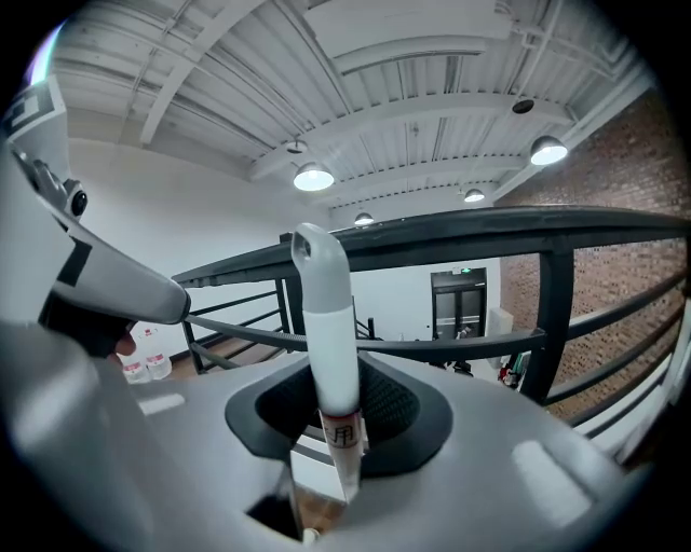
What's the range from the camera to the point at [238, 183]?
I'd say 227 cm.
How far away from the viewer does the point at [425, 291] sit?
It's 478 cm away.
Q: distance between the point at [280, 286] and the point at [473, 177]?
I get 573 cm.
please estimate depth for the point at [311, 156]
It's about 265 cm away.
The point at [280, 286] or the point at [473, 177]: which one is farther away from the camera?
Farther: the point at [473, 177]
At what distance from the camera does the point at [388, 201] appear?
Roughly 504 cm from the viewpoint.
Is distance camera to the point at [447, 189] smaller than 180 cm?
no
